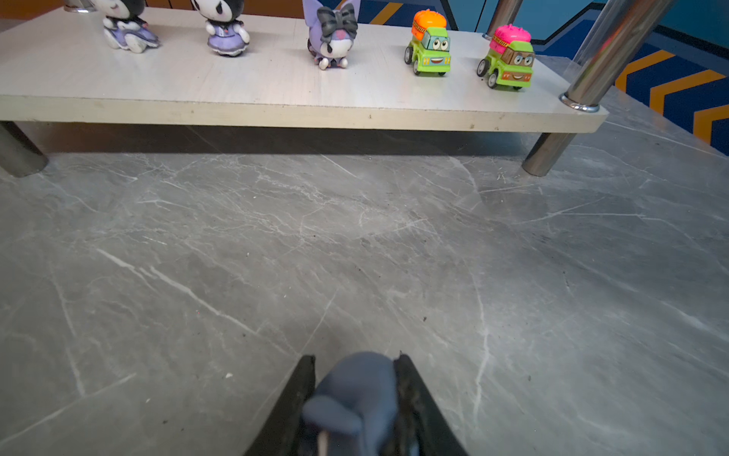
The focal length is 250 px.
Along the camera's viewing axis, the spot at pixel column 657, row 429 is 5.3 inches out.
The camera's distance to the spot at pixel column 151, row 426 comes out to 4.6 inches.
The camera depth at the spot at pixel column 483, row 266 is 7.4 inches.
Along the camera's viewing axis, the spot at pixel column 504, row 332 is 6.3 inches out.
